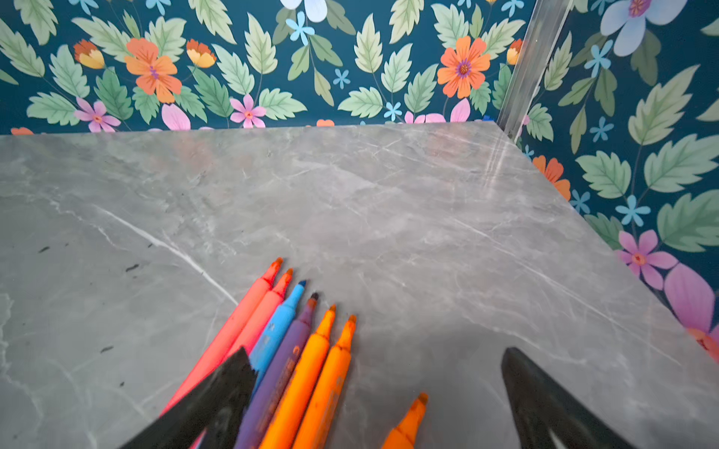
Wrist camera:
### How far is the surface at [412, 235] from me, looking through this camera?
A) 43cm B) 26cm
B)

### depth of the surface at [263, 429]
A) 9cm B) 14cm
B)

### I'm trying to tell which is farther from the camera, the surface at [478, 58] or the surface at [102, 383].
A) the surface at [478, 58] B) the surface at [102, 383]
A)

